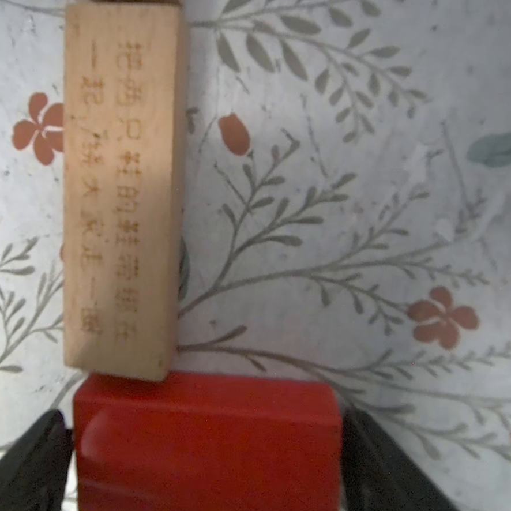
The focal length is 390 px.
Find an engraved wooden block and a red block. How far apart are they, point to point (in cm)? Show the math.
Engraved wooden block: at (124, 42), depth ≈ 8.0 cm
Red block: at (212, 453), depth ≈ 8.4 cm
Gap in the image plane ≈ 8.3 cm
Depth gap = 8.4 - 8.0 = 0.4 cm
Total distance = √(gap in the image plane² + depth gap²) = √(8.3² + 0.4²) = 8.3 cm
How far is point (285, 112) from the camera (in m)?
0.090
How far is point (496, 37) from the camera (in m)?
0.083
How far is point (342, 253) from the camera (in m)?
0.092
